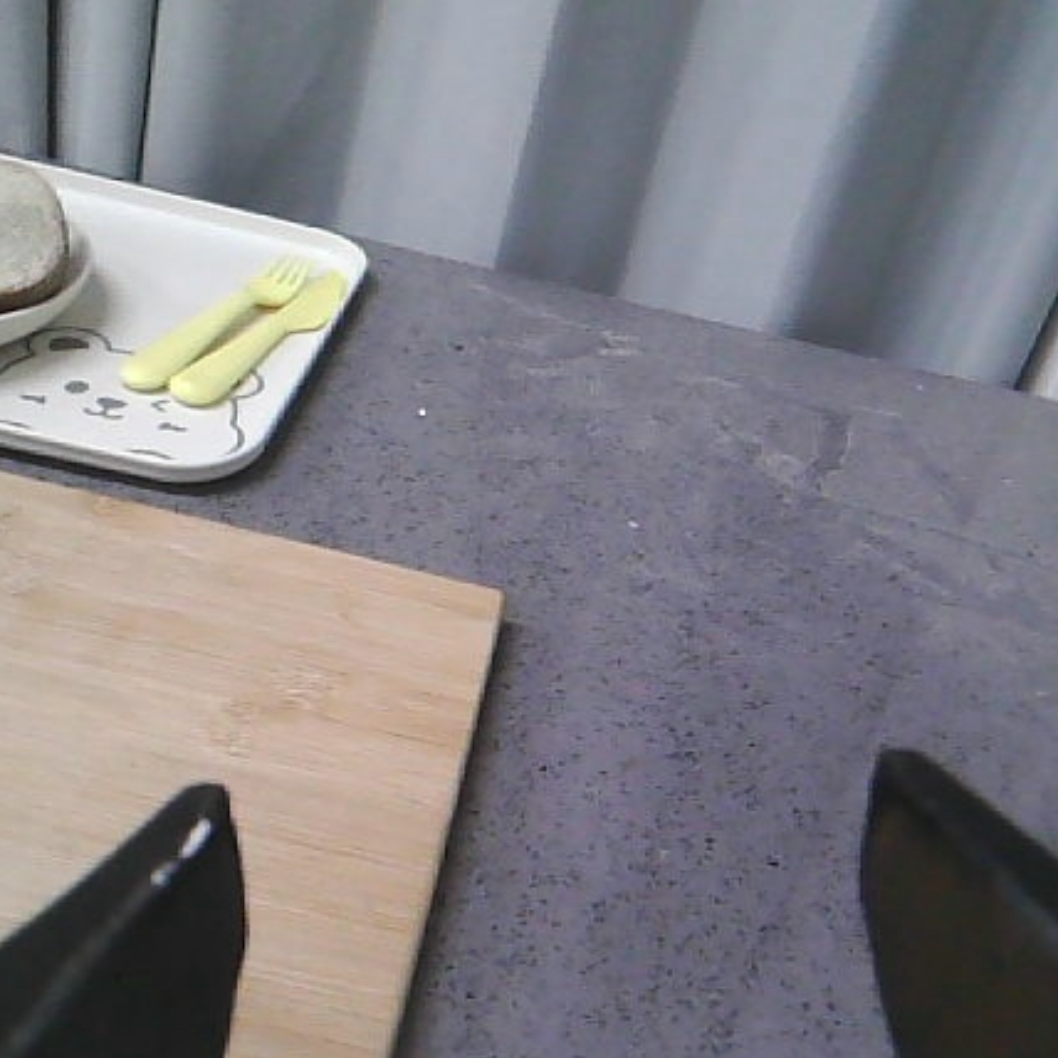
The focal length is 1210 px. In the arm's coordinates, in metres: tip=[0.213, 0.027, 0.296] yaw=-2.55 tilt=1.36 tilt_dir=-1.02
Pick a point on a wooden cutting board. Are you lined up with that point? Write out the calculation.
Wooden cutting board: pixel (6, 658)
Going straight down, the gripper lands: below the image
Gap right in the image ≈ -0.136 m
Gap up in the image ≈ 0.203 m
Image right, in the arm's axes = (cos(yaw), sin(yaw)) = (cos(-2.55), sin(-2.55)) = (-0.830, -0.558)
Image up, in the arm's axes = (-sin(yaw), cos(yaw)) = (0.558, -0.830)
Move = gap right × image right + gap up × image up = -0.136 × (-0.830, -0.558) + 0.203 × (0.558, -0.830) = (0.226, -0.093) m
Goal = tip + move = (0.213, 0.027) + (0.226, -0.093) = (0.439, -0.066) m
Length of the move = √(0.226² + (-0.093)²) = 0.244 m
Lined up (within 0.02 m)? 0.244 ≥ 0.02, so no
